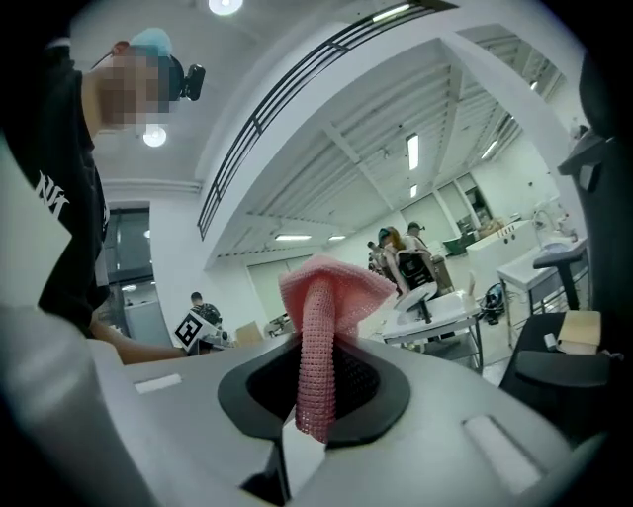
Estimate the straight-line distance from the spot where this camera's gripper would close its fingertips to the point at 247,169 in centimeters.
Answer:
215.3

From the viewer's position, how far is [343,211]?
4423 millimetres

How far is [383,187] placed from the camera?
3771mm

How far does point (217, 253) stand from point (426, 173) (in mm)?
6430

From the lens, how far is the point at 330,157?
2.088 m

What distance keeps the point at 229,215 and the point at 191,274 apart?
2154 millimetres

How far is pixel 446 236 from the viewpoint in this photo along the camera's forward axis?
4.743 m

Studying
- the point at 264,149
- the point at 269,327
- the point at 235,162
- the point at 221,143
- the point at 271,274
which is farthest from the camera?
the point at 271,274

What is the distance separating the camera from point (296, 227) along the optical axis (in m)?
4.007

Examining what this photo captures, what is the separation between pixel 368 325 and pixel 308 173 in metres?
3.357

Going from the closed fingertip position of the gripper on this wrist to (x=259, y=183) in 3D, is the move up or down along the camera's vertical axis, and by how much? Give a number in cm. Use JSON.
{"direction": "up", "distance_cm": 98.5}

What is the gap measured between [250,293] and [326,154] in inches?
153.87

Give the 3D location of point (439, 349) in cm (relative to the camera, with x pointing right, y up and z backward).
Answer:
(104.6, -77.3, -91.9)

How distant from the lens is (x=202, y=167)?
9.961 feet

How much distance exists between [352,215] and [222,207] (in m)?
4.136

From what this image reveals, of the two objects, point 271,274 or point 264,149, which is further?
point 271,274

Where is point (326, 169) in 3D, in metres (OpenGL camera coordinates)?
(0.194, 1.505, -2.340)

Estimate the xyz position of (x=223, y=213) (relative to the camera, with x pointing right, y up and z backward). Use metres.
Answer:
(-1.532, 0.728, -2.183)

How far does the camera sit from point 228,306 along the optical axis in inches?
133.36

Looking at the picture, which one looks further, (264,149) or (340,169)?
(340,169)

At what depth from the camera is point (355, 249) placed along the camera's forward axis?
6.920 m

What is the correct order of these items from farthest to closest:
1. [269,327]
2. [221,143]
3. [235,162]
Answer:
[269,327] → [221,143] → [235,162]

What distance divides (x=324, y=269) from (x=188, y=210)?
4988 millimetres

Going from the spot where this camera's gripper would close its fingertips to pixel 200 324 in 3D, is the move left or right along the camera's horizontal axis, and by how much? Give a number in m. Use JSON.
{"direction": "left", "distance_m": 0.218}

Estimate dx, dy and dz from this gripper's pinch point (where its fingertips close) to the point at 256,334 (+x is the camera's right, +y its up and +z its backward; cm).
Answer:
(-157.3, -200.8, -348.2)

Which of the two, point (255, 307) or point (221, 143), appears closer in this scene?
point (221, 143)

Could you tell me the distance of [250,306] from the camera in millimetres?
3875
